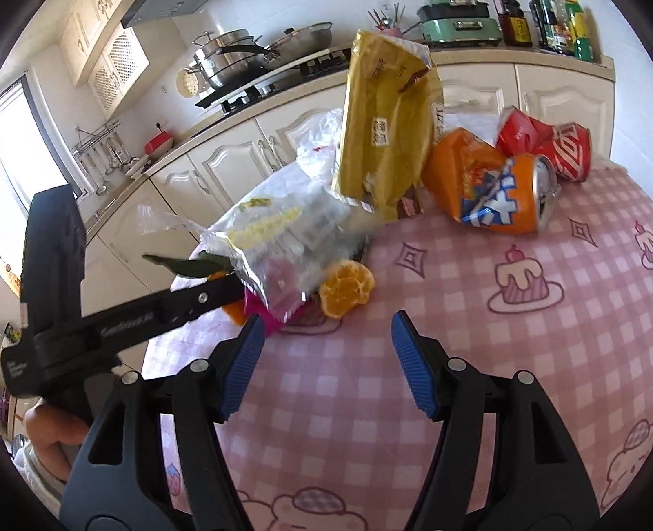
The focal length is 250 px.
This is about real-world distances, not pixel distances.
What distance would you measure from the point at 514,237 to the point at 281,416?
0.192m

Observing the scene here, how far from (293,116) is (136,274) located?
1.067m

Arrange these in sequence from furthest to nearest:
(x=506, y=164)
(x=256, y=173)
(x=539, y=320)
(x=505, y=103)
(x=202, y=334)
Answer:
1. (x=256, y=173)
2. (x=505, y=103)
3. (x=202, y=334)
4. (x=506, y=164)
5. (x=539, y=320)

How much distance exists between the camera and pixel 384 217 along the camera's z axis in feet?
0.570

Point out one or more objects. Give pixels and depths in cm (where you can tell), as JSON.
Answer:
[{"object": "crushed red can", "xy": [547, 143]}, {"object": "crushed orange can", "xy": [497, 196], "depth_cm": 12.8}, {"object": "table", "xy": [530, 367]}]

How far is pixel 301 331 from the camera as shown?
16.0 cm

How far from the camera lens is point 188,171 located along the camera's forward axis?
98.8 centimetres

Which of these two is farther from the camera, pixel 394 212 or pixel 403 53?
pixel 394 212

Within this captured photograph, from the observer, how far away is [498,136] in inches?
6.76

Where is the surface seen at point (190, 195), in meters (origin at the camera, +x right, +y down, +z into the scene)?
(-0.689, -0.288, 1.112)

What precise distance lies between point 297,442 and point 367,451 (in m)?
0.038

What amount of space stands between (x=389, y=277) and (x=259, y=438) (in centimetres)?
13.3

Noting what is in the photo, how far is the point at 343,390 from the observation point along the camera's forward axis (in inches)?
4.83

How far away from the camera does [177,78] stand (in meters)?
1.111

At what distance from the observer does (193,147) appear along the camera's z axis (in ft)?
2.873

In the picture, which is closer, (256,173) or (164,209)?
(256,173)

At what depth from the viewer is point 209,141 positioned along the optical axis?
0.838m

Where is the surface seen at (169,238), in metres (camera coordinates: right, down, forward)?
(-0.889, -0.082, 1.223)
